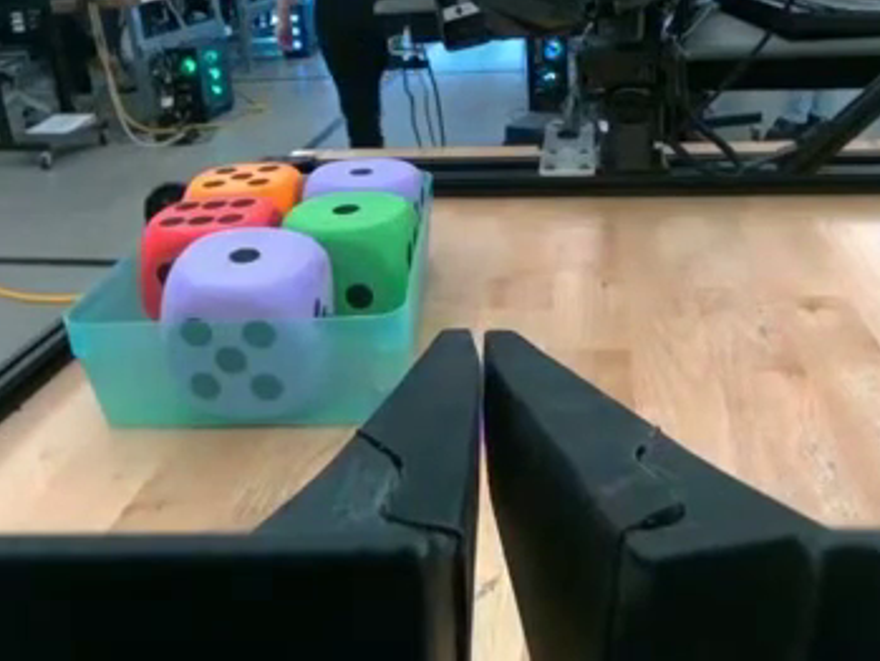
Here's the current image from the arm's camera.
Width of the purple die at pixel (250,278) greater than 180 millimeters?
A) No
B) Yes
A) No
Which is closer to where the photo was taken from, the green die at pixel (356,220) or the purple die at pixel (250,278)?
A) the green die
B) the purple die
B) the purple die
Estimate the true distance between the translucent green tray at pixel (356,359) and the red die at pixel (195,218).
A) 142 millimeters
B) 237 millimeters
A) 142 millimeters
